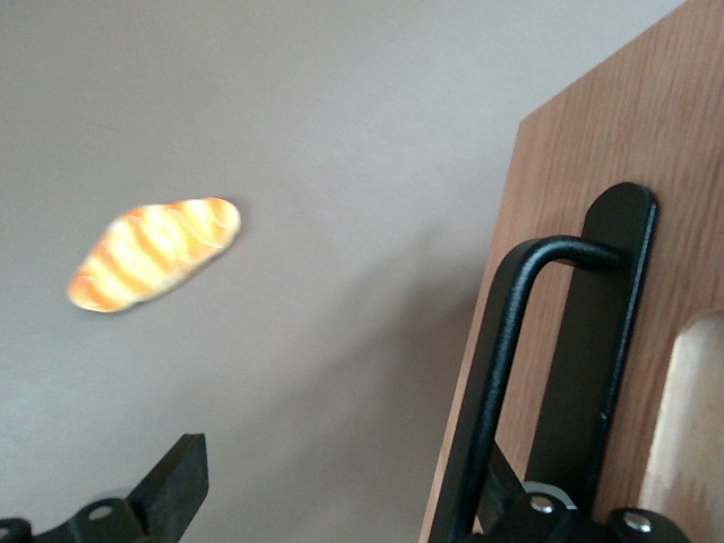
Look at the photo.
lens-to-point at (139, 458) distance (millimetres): 353
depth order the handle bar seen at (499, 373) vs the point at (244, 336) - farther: point at (244, 336)
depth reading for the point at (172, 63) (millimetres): 354
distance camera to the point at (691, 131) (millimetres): 130
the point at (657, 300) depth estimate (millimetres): 128
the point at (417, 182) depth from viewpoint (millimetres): 385
